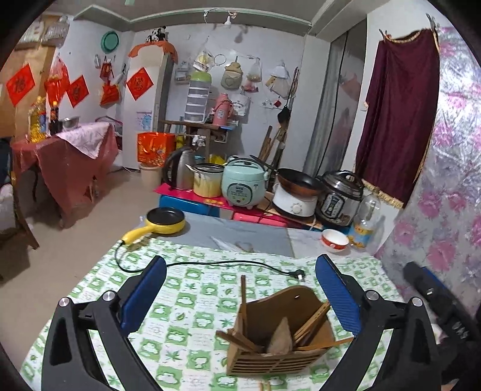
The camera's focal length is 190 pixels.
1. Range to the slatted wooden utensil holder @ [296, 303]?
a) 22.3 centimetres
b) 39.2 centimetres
a
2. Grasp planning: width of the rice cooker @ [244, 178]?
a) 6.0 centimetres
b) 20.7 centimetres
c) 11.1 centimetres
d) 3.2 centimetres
b
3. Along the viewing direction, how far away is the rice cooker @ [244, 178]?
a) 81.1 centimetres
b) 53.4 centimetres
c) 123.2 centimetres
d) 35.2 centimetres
a
